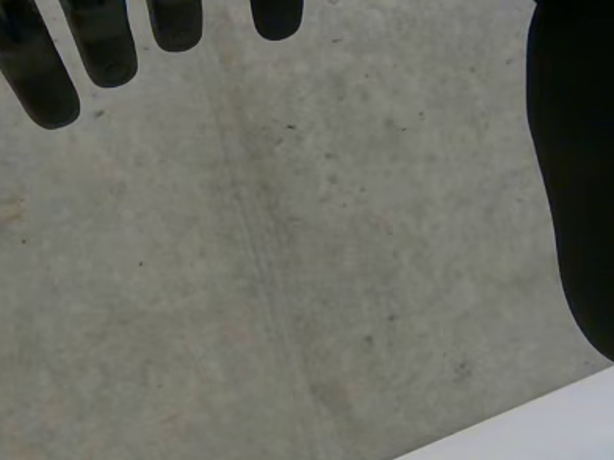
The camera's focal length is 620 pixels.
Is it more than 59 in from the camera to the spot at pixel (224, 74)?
No
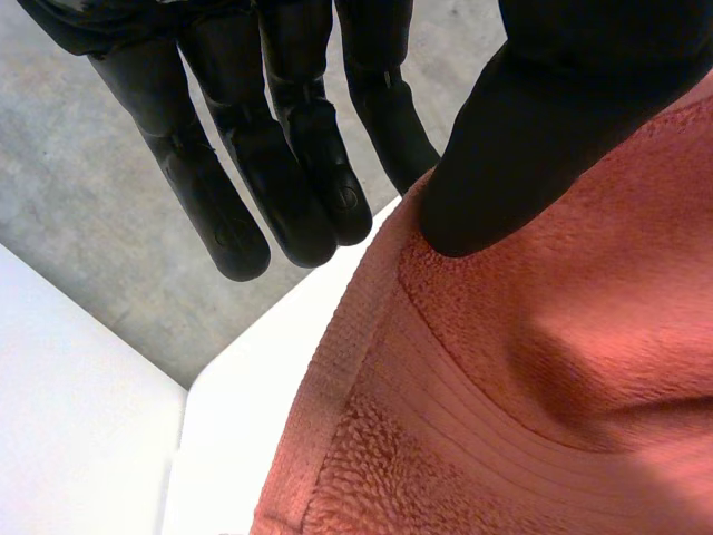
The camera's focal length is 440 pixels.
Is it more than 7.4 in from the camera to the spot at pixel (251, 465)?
Yes
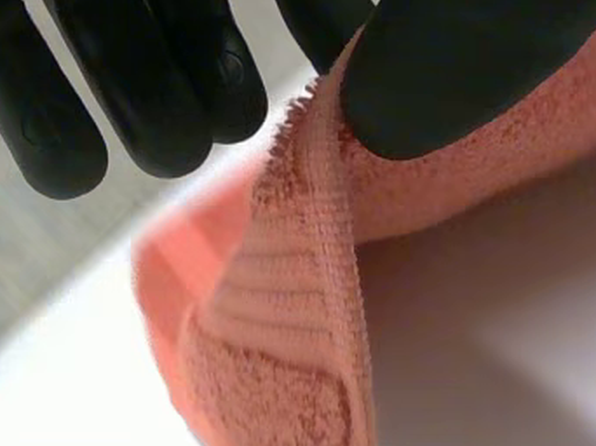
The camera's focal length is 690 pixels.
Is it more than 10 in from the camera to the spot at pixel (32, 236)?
Yes
